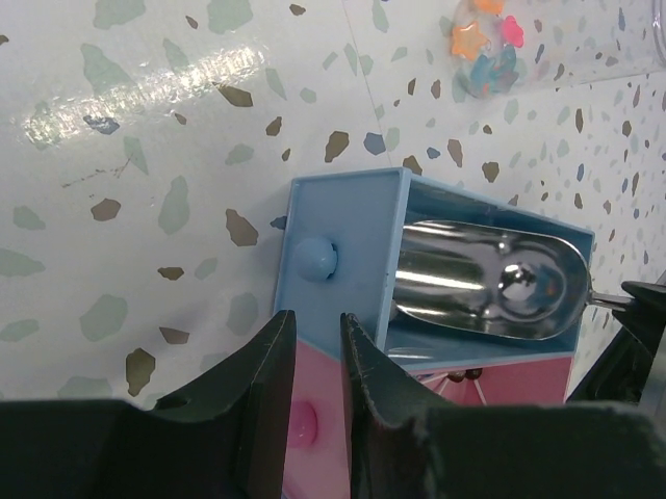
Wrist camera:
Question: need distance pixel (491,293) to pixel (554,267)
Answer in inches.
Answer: Approximately 1.5 inches.

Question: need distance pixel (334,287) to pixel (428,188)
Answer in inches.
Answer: Approximately 2.1 inches.

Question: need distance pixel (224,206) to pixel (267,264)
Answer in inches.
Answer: Approximately 1.4 inches.

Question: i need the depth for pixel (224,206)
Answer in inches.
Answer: Approximately 7.1 inches.

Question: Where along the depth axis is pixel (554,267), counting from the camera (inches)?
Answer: Approximately 8.5 inches.

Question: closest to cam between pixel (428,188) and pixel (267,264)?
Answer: Pixel (428,188).

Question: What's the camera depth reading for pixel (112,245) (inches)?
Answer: Approximately 6.2 inches.

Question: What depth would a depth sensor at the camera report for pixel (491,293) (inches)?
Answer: Approximately 8.3 inches.

